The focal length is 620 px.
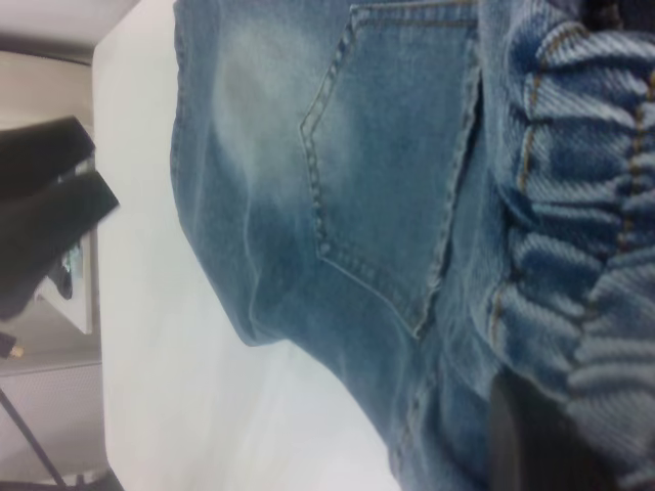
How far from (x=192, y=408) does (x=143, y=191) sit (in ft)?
0.82

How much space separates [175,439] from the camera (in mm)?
626

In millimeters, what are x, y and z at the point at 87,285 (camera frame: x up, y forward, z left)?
(-99, 1828, 684)

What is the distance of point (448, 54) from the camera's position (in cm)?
23.1

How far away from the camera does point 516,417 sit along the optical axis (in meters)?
0.10

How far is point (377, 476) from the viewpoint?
315 mm

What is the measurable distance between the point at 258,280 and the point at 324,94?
0.12 metres

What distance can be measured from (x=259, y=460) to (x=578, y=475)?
356mm

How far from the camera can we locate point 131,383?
2.573ft

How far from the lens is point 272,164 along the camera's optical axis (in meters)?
0.35

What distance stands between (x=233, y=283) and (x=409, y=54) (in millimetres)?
212

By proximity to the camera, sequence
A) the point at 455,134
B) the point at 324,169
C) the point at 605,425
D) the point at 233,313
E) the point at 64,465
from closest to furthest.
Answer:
the point at 605,425 → the point at 455,134 → the point at 324,169 → the point at 233,313 → the point at 64,465

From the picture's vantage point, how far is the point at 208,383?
0.53 metres

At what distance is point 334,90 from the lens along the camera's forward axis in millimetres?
297

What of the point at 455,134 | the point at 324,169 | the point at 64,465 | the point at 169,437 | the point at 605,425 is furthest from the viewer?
the point at 64,465

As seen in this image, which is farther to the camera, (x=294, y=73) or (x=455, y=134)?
(x=294, y=73)

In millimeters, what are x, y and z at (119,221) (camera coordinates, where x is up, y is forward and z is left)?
(39, 806, 261)

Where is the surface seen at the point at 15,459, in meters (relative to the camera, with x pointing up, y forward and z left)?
(-1.126, 3.392, 1.654)

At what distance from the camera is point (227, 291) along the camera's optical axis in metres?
0.42

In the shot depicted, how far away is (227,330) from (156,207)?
0.717ft

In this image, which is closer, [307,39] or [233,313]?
[307,39]

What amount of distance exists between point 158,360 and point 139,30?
35.3 centimetres

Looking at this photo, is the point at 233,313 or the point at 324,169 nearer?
the point at 324,169
